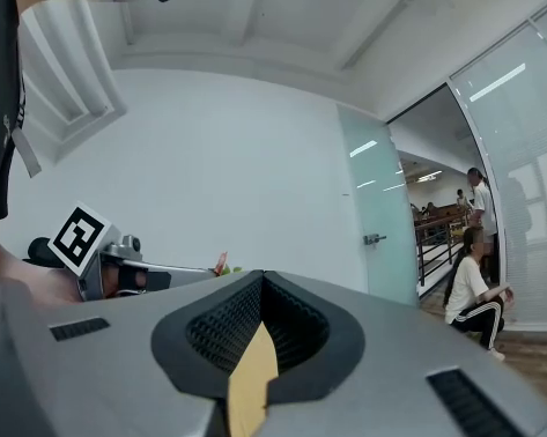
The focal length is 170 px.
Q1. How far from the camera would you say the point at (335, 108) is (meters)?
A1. 1.54m

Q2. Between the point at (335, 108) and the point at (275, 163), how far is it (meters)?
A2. 1.01m

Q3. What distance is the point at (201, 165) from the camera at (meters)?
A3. 1.07m

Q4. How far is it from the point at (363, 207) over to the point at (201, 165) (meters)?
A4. 1.34m

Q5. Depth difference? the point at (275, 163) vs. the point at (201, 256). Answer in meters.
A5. 0.24m

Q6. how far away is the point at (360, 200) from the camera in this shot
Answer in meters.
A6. 1.43m

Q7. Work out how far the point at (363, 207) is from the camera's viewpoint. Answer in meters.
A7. 1.43m

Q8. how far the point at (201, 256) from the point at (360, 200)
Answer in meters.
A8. 1.31m

